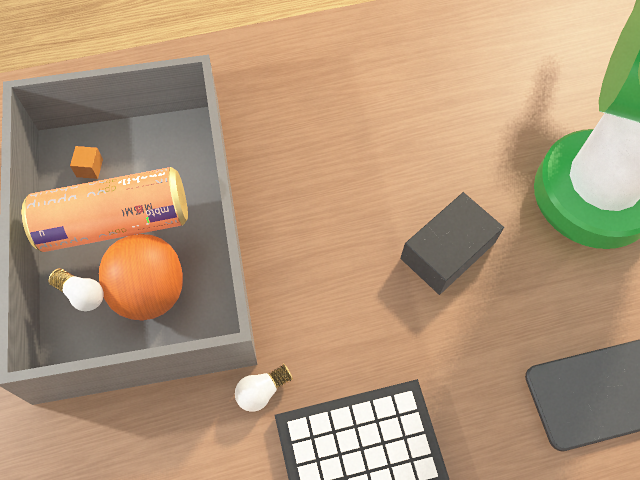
Q: Pick the nearer of the bulb at column 77, row 289 and the block at column 86, row 162.
A: The bulb is in front.
Q: Depth estimate for the spot at column 228, row 317, please.
A: 24.6 inches from the camera.
Q: Estimate the camera's range to the box at column 451, row 242.
A: Roughly 24.6 inches from the viewpoint.
Q: What distance is there between the block at column 86, row 162 and the box at column 451, row 242?
A: I'd say 14.5 inches.
Q: I need to know: is the spot at column 418, row 78 nearer the camera than the spot at column 207, row 258 is? Reply YES or NO.
A: NO
Q: What distance separates the spot at column 198, row 213 from the camera?
A: 26.5 inches or so.
